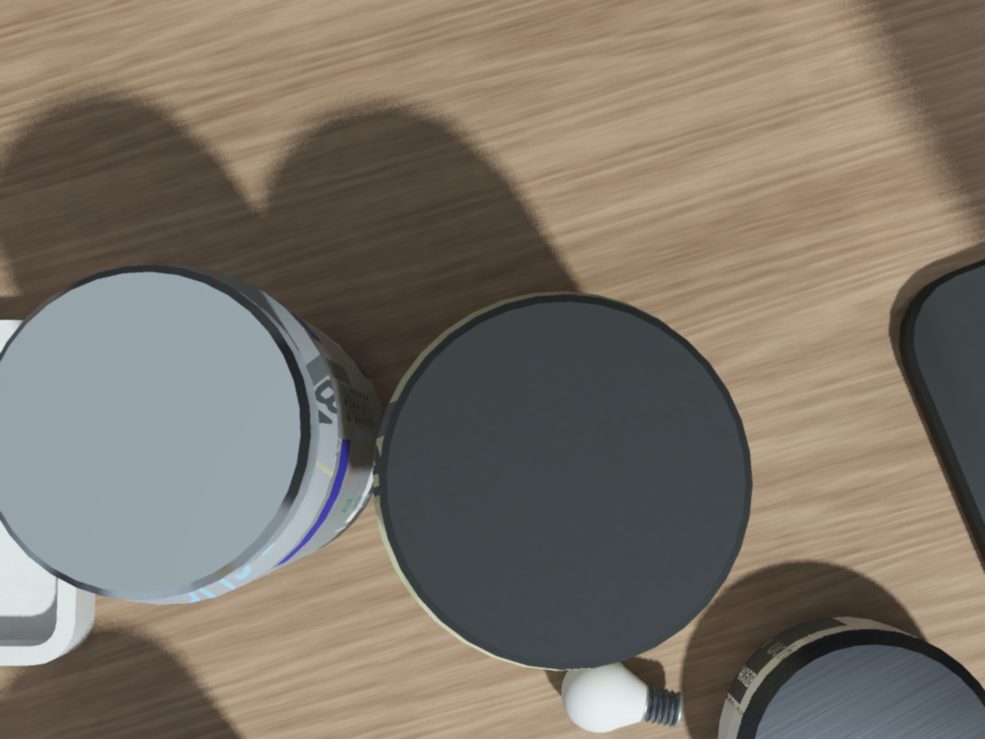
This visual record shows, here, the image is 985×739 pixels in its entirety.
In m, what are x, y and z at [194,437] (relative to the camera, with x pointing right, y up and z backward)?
(-0.067, -0.015, -0.240)

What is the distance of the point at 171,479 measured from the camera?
0.240 meters

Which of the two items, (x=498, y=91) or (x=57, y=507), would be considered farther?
(x=498, y=91)

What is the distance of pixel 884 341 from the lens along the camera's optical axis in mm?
370

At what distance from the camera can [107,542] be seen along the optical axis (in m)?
0.239

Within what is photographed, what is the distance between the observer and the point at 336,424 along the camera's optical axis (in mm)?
260

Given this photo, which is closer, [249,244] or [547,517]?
[547,517]

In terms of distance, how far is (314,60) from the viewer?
1.252 ft

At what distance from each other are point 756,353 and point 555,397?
0.157 metres

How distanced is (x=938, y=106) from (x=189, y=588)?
0.982 ft

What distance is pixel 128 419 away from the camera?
0.241m

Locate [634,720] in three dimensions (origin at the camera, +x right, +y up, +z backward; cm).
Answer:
(4.6, -11.3, -34.4)

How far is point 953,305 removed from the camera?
0.361m

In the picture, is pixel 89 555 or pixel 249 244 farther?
pixel 249 244

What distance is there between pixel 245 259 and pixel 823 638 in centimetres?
22.9

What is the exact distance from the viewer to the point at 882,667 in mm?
327

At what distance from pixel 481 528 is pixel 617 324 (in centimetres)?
5.4
